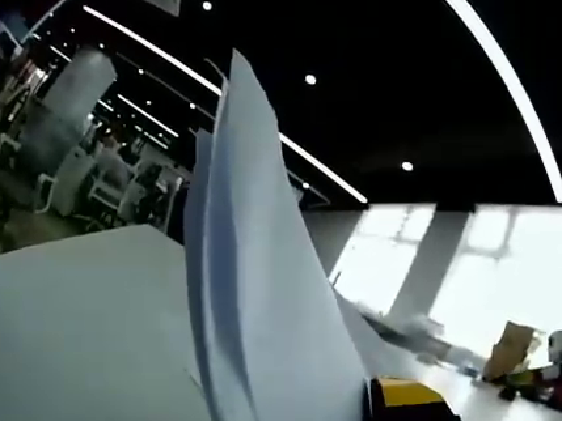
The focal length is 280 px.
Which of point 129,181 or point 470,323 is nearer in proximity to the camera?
point 470,323

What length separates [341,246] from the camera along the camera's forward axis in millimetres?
4970

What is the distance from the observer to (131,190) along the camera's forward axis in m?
3.039

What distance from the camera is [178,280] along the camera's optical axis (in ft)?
1.634

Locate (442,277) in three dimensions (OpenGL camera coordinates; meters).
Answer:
(1.842, -0.766, -2.727)

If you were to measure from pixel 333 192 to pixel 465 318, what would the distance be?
4048 mm

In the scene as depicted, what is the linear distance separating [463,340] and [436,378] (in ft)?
6.357

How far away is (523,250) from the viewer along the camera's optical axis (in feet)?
6.489

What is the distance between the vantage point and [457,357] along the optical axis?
1960 millimetres

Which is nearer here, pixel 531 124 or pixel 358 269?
pixel 531 124

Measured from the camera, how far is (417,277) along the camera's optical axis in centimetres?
305.6

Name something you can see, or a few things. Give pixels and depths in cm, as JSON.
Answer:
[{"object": "brown box", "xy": [514, 349], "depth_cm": 104.2}]

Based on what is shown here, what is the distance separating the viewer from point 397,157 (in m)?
3.343

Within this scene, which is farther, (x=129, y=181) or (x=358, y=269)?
(x=358, y=269)

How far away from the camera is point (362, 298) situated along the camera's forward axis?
3.688 m

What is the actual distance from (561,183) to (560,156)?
44.5cm

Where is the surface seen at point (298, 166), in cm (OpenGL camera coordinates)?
(33.3, 91.3, -574.9)

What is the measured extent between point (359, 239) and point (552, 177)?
3.414 m
